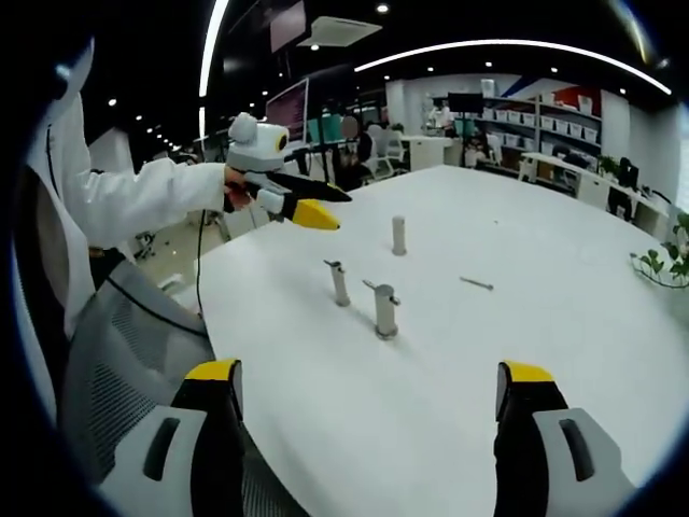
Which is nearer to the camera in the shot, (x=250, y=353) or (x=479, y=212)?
(x=250, y=353)

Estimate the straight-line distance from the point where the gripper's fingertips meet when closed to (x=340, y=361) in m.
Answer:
0.11

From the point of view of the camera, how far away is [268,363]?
0.752 ft

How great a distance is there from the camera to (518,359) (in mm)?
188

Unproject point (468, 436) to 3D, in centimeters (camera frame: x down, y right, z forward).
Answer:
(14.8, 9.4, 13.7)

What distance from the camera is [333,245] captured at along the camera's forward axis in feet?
1.47

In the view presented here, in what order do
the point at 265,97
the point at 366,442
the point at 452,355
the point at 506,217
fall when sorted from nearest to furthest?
1. the point at 366,442
2. the point at 452,355
3. the point at 506,217
4. the point at 265,97

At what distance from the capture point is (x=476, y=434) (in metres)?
0.14

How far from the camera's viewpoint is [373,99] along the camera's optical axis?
15.652ft

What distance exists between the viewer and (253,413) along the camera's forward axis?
0.17m

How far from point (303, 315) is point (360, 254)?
0.524ft

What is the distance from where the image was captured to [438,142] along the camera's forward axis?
3126 millimetres

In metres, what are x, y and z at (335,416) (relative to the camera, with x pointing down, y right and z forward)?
(0.139, -0.021, 0.174)

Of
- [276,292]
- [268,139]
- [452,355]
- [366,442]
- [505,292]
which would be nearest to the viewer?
[366,442]

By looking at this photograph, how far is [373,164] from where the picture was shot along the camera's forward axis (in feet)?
8.02

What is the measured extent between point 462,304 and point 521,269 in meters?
0.15

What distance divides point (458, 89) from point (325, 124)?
4.54 metres

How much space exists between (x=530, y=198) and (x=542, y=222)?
22.3cm

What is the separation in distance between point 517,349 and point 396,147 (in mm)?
3779

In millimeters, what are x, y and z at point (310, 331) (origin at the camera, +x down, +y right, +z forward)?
(83, -59, 268)

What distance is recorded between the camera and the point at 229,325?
28.3 centimetres

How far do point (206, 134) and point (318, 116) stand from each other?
13.403 feet

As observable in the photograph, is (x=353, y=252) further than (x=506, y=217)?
No

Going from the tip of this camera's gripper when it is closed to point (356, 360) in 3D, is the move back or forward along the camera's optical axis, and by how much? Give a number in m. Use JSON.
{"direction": "forward", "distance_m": 0.101}

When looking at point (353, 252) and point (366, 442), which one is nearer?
point (366, 442)

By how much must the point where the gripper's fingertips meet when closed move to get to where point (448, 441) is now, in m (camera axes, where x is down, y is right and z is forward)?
(0.088, 0.071, 0.013)

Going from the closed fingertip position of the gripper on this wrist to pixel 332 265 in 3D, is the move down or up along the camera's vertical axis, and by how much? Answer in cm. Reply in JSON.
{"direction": "up", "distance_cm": 6.0}
